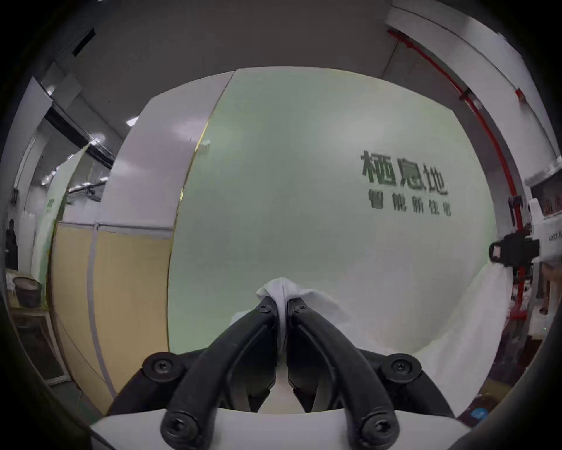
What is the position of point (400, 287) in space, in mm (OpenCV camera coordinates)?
(237, 122, 260)

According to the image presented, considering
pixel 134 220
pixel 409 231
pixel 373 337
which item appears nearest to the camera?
pixel 373 337

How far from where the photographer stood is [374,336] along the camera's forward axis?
0.242 meters

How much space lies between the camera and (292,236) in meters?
0.304

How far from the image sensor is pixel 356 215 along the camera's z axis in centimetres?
30.4

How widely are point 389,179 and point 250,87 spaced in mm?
533

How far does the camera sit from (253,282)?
28.9 cm

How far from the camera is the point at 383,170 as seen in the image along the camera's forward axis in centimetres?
32.5

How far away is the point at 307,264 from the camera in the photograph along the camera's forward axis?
0.949 feet

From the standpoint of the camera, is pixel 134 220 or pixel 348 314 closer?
pixel 348 314

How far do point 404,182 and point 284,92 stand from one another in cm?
44.0

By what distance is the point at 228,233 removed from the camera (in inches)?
12.44

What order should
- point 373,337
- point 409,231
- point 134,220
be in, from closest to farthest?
1. point 373,337
2. point 409,231
3. point 134,220

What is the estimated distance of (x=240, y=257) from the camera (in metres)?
0.302

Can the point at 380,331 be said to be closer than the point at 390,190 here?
Yes

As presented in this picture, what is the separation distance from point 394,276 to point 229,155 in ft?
1.475

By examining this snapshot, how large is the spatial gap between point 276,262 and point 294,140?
0.278 metres

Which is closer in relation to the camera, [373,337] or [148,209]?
[373,337]

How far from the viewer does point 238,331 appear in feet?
0.216

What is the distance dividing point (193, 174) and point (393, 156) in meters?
0.503

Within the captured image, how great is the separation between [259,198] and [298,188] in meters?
0.080

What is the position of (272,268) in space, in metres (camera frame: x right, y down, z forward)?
(-0.016, 0.077, 0.293)

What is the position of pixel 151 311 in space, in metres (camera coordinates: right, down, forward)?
(-0.316, 0.210, 0.289)
